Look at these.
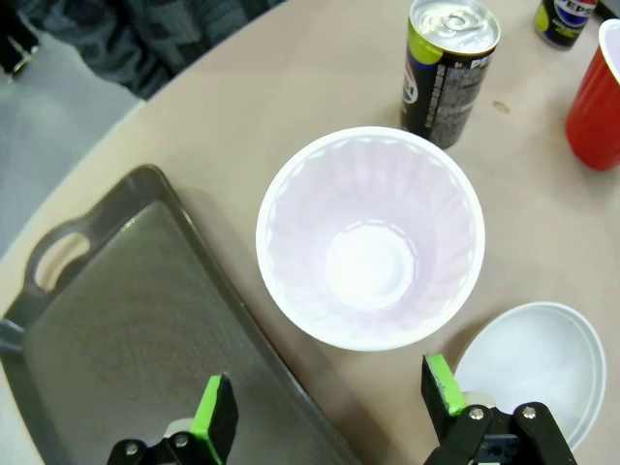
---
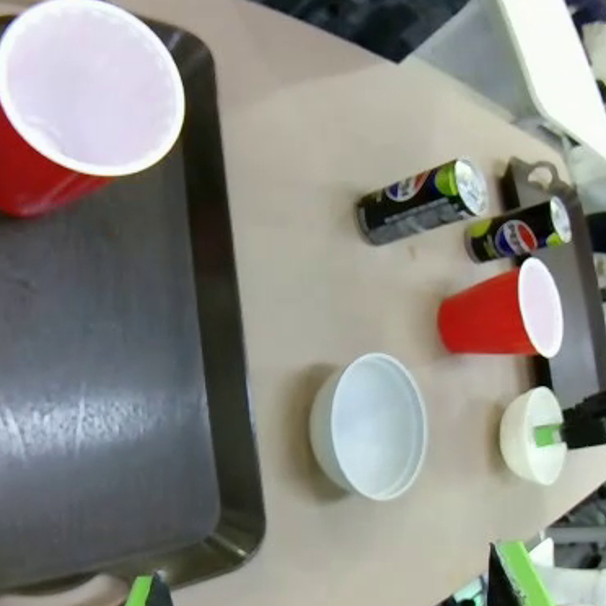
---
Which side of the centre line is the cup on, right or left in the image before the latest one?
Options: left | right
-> right
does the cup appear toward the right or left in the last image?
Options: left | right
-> right
